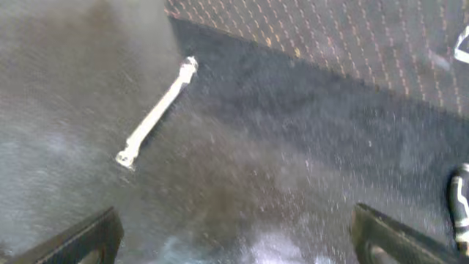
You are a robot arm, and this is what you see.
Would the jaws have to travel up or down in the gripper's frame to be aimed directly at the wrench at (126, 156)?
It's down.
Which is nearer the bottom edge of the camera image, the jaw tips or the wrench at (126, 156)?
The jaw tips are closer to the bottom edge than the wrench at (126, 156).
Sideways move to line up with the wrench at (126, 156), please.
15.0 cm left, more or less.
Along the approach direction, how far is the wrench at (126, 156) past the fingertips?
The wrench at (126, 156): 18.8 cm.
